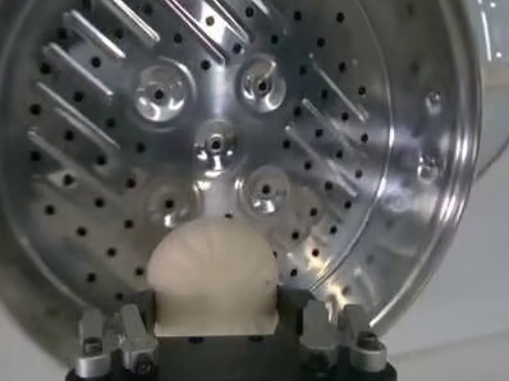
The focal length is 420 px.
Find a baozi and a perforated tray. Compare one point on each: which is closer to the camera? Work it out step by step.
Baozi: pixel (211, 276), depth ≈ 22.6 cm
Perforated tray: pixel (218, 132), depth ≈ 29.0 cm
Depths: 22.6 < 29.0
Answer: baozi
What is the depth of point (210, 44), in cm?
27.7
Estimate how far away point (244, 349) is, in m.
0.16
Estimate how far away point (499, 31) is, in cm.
50.7
